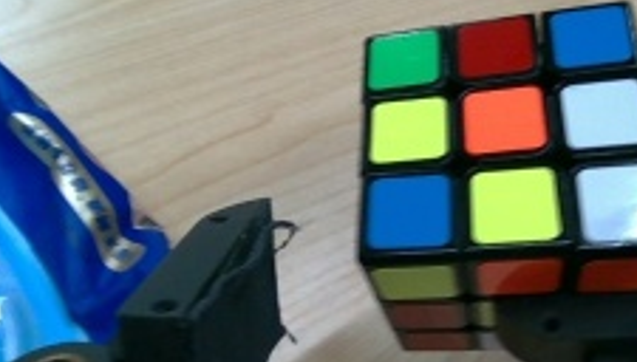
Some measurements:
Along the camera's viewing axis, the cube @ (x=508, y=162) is 11 centimeters out.
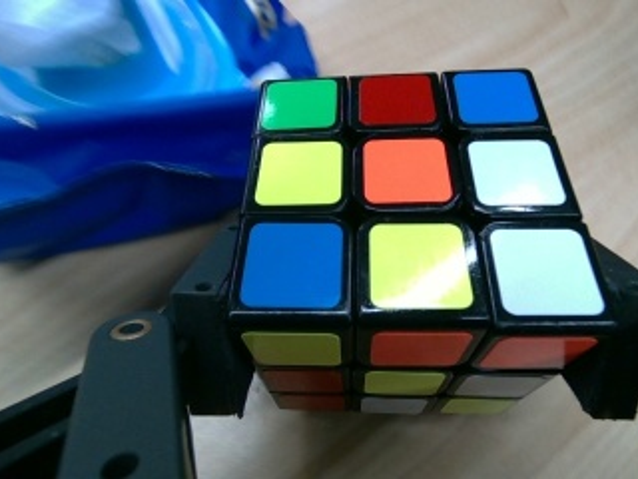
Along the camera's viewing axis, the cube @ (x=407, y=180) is 7 centimeters out.
